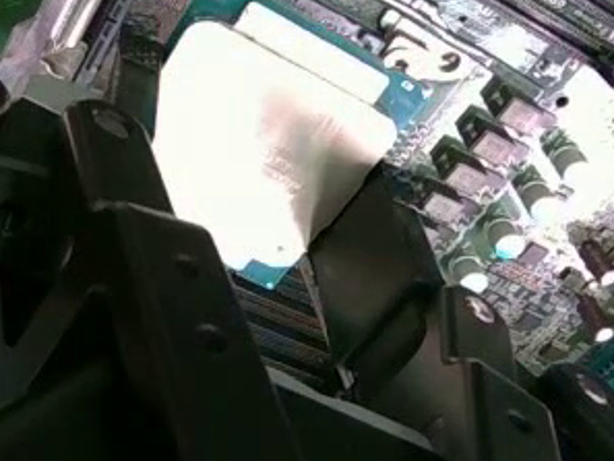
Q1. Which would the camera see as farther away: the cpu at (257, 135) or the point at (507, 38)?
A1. The point at (507, 38)

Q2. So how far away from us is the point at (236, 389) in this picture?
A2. 7.3 cm

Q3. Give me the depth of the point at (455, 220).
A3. 23.0 cm

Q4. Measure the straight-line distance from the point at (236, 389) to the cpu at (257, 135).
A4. 7.7 cm

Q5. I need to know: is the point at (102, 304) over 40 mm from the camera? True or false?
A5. True

